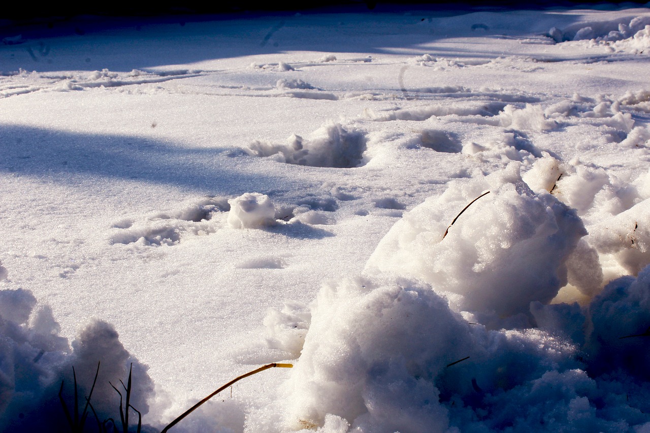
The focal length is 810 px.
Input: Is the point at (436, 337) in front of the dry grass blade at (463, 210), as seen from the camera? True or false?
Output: True.
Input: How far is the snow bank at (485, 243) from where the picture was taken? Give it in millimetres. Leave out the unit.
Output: 1128
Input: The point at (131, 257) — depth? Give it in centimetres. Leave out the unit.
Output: 145.3
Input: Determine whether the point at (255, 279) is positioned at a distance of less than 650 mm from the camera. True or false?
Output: False.
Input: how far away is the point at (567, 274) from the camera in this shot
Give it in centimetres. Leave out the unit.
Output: 118.1
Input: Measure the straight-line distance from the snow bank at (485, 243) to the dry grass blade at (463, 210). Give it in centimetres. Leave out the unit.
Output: 6.9
